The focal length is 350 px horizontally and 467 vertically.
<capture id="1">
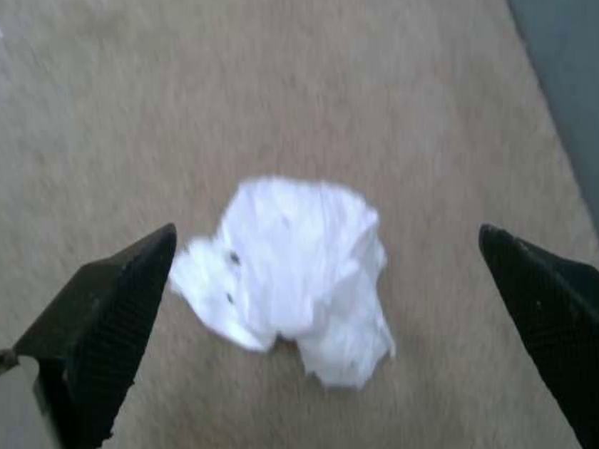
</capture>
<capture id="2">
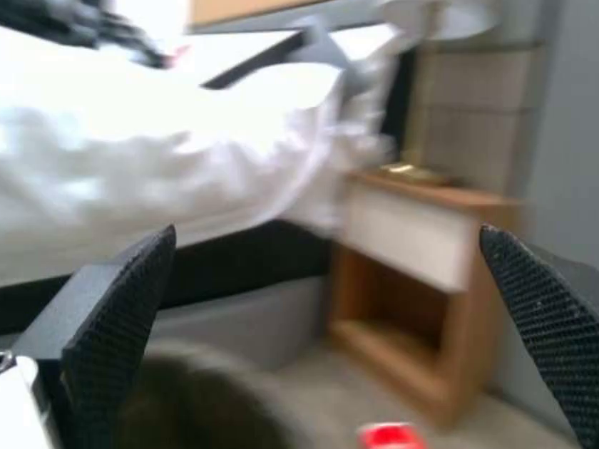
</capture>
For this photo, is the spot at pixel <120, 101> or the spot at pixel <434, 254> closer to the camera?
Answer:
spot at pixel <120, 101>
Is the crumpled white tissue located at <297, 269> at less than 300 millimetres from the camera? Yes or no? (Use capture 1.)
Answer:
Yes
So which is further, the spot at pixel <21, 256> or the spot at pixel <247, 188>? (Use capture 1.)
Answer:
spot at pixel <247, 188>
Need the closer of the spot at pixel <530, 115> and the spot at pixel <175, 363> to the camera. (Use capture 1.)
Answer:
spot at pixel <175, 363>
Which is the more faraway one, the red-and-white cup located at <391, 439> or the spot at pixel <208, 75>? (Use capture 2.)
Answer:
spot at pixel <208, 75>
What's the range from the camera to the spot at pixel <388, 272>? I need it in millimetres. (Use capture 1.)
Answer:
226
